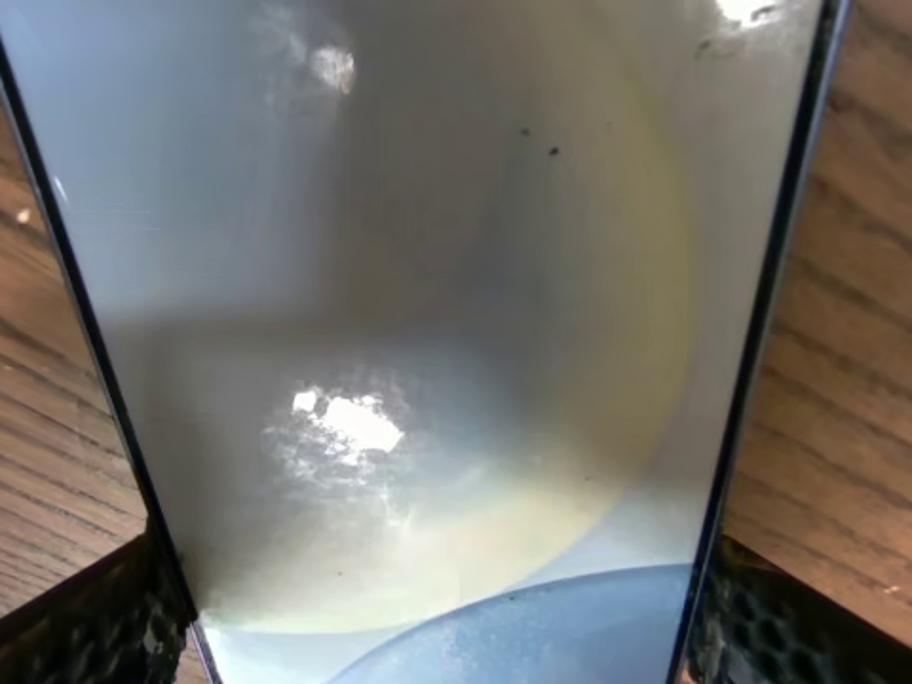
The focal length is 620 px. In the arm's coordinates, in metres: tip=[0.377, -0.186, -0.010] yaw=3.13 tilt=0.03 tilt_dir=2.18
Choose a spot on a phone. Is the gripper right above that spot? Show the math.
Phone: pixel (422, 209)
Spot straight below the gripper: (436, 561)
Gap right in the picture ≈ -0.002 m
Gap up in the picture ≈ 0.056 m
Picture right, in the arm's axes = (cos(yaw), sin(yaw)) = (cos(3.13), sin(3.13)) = (-1.000, 0.012)
Picture up, in the arm's axes = (-sin(yaw), cos(yaw)) = (-0.012, -1.000)
Move = gap right * picture right + gap up * picture up = -0.002 * (-1.000, 0.012) + 0.056 * (-0.012, -1.000) = (0.001, -0.056) m
New position = tip + move = (0.377, -0.186) + (0.001, -0.056) = (0.378, -0.242) m
Distance to move = sqrt(0.001^2 + (-0.056)^2) = 0.056 m
Lined up (within 0.02 m)? 0.056 >= 0.02, so no
